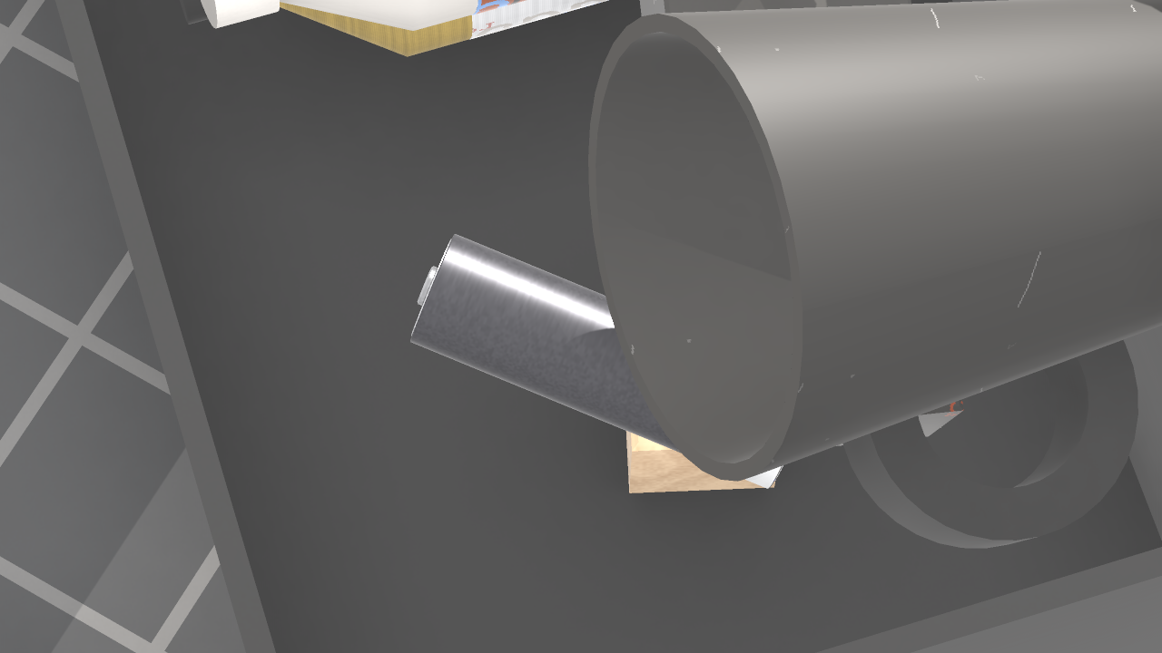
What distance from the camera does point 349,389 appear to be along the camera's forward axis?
799mm

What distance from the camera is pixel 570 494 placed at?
791 millimetres

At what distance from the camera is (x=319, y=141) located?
82.0 centimetres

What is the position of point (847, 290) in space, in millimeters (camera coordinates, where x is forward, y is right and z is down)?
(568, 42, -6)

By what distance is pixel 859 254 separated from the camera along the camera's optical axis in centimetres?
56.8

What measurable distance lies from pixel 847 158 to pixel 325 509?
0.249 m

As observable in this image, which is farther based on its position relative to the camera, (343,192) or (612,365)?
(343,192)

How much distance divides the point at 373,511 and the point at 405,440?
18mm

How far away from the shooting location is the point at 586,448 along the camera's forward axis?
795 millimetres

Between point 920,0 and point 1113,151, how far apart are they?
0.244 metres

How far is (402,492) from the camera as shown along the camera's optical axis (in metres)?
0.791

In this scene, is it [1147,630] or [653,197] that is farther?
[653,197]

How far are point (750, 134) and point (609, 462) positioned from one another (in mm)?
173

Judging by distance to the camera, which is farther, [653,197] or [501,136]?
[501,136]

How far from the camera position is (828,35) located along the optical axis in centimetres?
58.6

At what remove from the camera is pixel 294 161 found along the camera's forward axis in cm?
81.8

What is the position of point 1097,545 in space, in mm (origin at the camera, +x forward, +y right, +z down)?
(787, 112, 48)
